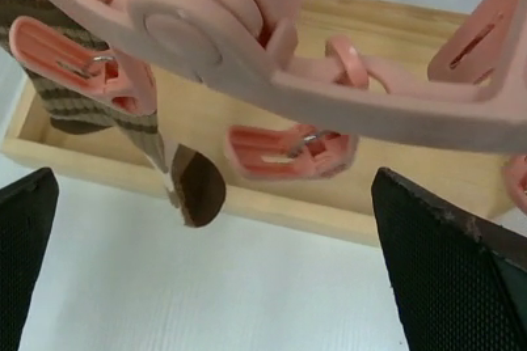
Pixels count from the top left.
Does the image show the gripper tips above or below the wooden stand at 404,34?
below

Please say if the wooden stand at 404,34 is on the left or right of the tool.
right

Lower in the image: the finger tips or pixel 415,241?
pixel 415,241

